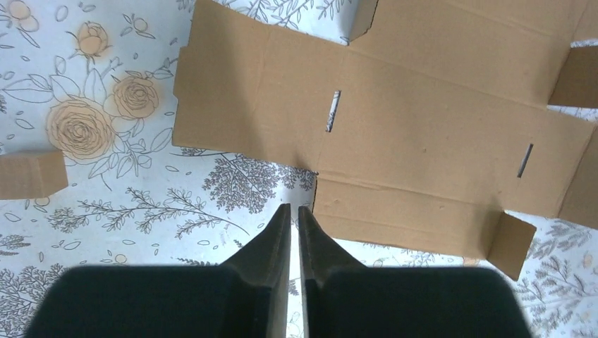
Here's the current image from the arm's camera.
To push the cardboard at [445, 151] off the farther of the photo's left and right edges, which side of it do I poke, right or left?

Right.

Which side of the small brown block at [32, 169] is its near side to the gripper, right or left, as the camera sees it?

Right.

